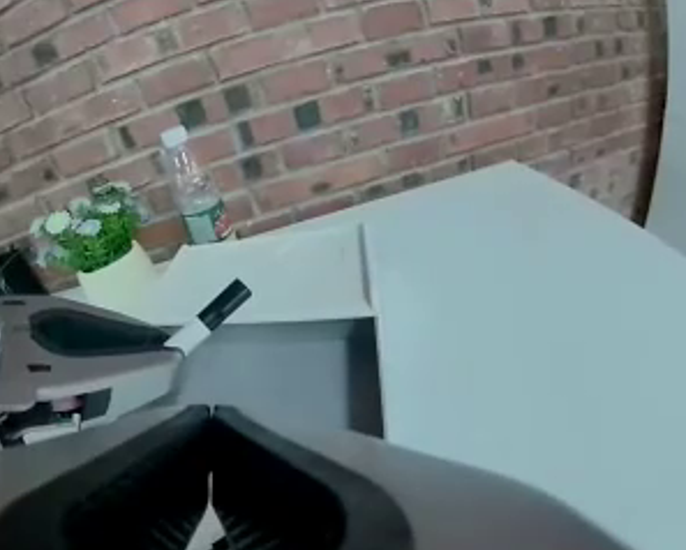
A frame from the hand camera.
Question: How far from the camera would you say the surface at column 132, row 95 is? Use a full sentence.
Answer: The surface at column 132, row 95 sits 41.4 cm from the camera.

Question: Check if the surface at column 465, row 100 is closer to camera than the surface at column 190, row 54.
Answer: No

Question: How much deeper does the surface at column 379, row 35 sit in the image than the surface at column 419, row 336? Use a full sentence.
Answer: Taking the surface at column 419, row 336 as the reference, the surface at column 379, row 35 is farther away by 12.7 cm.

